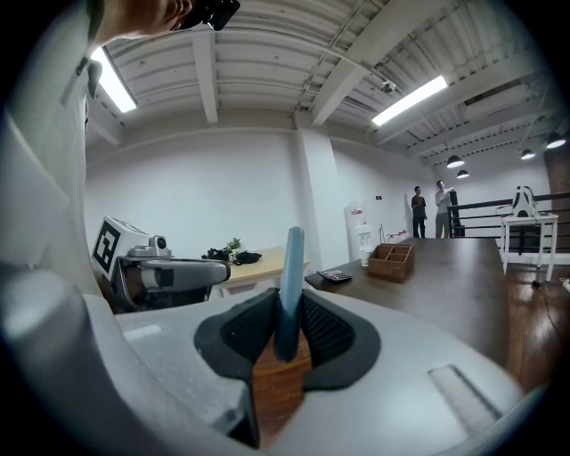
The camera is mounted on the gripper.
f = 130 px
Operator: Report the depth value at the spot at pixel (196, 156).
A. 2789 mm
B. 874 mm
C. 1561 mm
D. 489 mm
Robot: C
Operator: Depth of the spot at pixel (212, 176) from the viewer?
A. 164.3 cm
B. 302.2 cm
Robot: A
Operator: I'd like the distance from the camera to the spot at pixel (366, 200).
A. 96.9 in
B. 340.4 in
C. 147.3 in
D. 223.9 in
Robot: A
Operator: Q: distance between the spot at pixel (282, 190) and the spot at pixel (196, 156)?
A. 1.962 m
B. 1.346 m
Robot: B
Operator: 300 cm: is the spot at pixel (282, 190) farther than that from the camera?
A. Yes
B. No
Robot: B
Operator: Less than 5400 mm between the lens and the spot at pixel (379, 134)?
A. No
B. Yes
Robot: B
